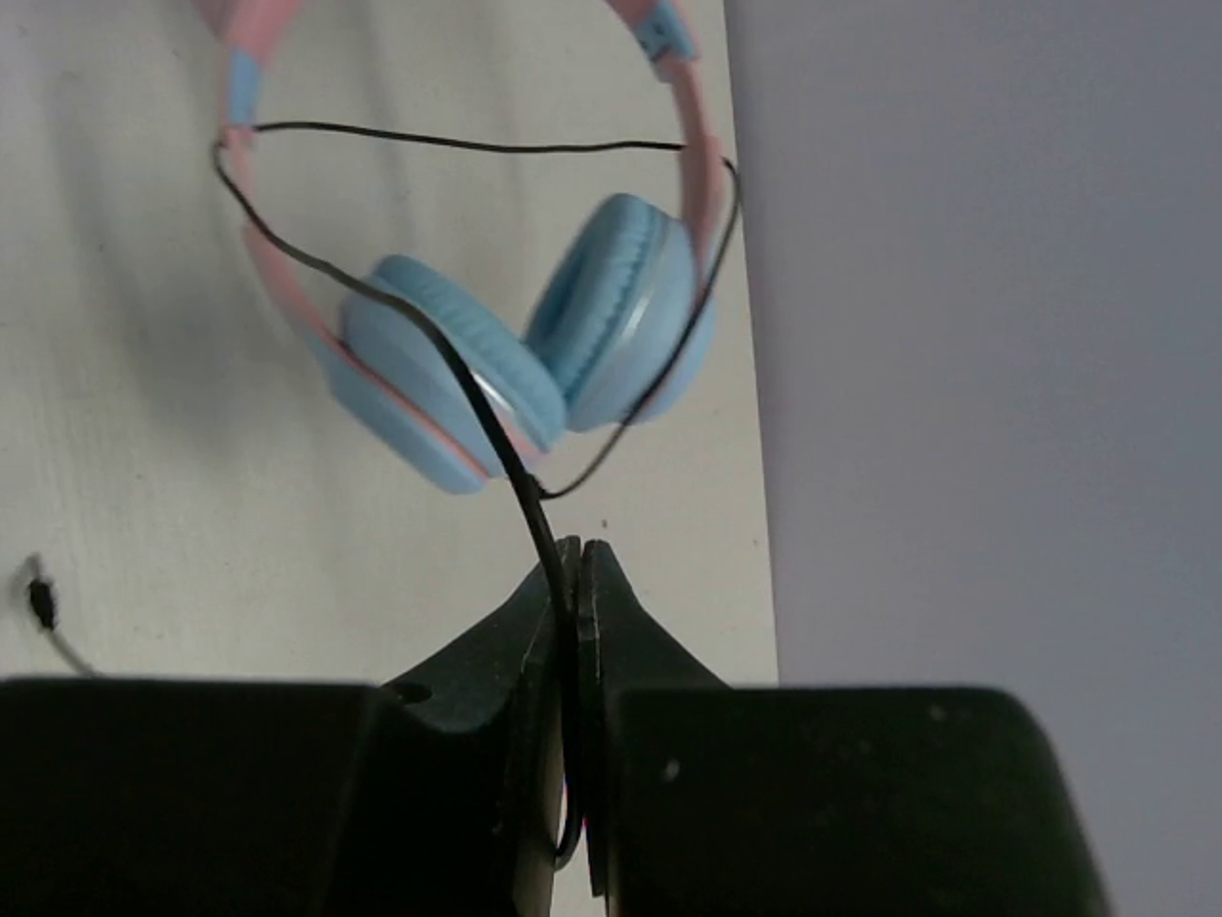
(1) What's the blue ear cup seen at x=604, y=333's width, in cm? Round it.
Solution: about 5cm
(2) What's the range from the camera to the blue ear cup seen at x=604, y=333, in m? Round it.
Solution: about 0.26m
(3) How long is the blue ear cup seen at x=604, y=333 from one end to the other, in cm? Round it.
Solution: about 8cm
